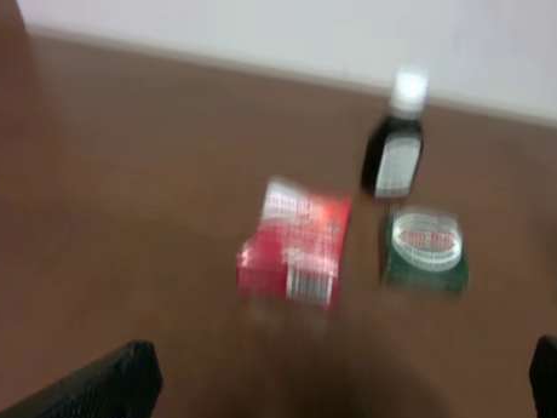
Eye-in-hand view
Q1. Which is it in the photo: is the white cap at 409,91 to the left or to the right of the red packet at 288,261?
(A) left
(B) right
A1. (B)

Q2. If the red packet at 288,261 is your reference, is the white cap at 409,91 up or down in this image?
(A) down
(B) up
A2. (B)

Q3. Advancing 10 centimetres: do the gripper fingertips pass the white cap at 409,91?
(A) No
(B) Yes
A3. (A)

